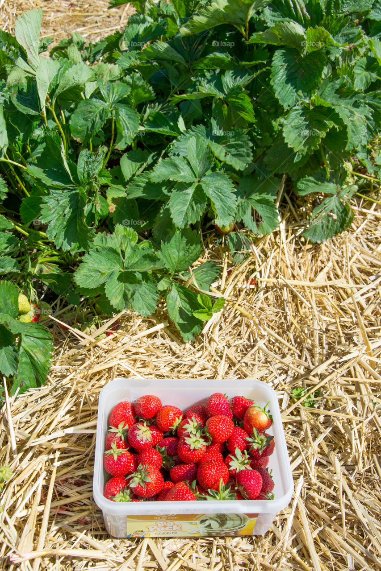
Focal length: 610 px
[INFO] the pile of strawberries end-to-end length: 18 centimetres
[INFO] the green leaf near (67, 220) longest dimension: 8 centimetres
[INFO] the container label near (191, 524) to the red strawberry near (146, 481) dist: 7 centimetres
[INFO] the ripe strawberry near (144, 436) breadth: 4 centimetres
